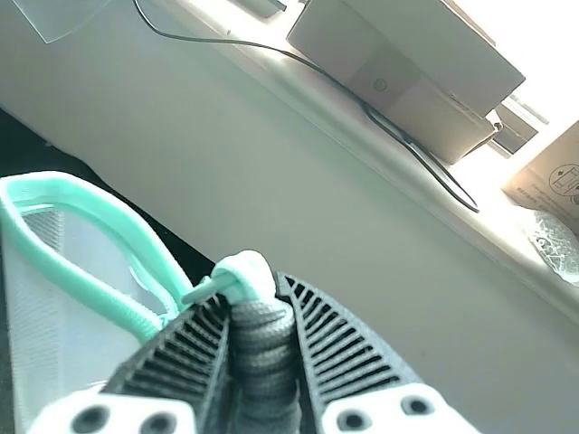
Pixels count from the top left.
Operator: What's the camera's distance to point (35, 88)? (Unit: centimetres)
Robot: Close to 45 centimetres.
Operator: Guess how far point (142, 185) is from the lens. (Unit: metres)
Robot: 0.47 metres or so.
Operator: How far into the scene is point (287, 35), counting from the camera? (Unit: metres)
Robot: Roughly 0.36 metres.
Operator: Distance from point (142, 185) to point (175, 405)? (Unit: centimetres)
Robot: Best guess: 43 centimetres.
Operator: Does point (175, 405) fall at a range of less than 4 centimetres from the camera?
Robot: nope
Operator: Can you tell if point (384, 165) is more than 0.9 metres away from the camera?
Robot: nope
